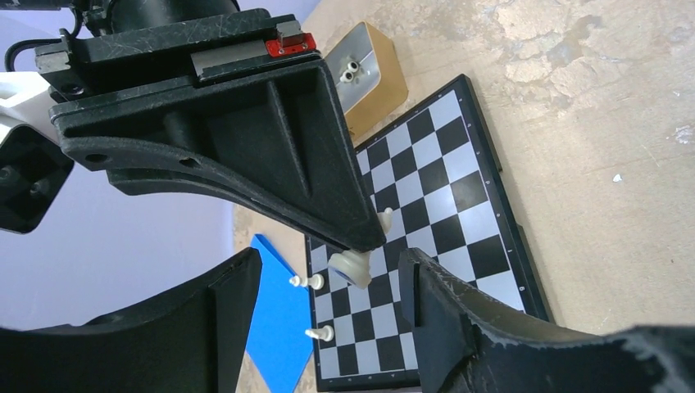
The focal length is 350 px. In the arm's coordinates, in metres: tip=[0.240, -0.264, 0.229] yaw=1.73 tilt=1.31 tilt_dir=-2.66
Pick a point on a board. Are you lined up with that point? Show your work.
Board: pixel (459, 187)
Where the gripper would land, going straight down: (337, 259)
Error right in the image ~ -0.054 m, after correcting for the viewing angle (in raw pixels, the point is right of the landing spot)
Error up in the image ~ 0.096 m
Image right, in the arm's axes = (cos(yaw), sin(yaw)) = (cos(1.73), sin(1.73)) = (-0.159, 0.987)
Image up, in the arm's axes = (-sin(yaw), cos(yaw)) = (-0.987, -0.159)
Move = error right * image right + error up * image up = -0.054 * (-0.159, 0.987) + 0.096 * (-0.987, -0.159) = (-0.086, -0.069) m
Target = tip + move = (0.240, -0.264) + (-0.086, -0.069) = (0.154, -0.333) m
Distance to move = sqrt((-0.086)**2 + (-0.069)**2) = 0.110 m
Lined up (within 0.02 m)? 0.110 >= 0.02, so no
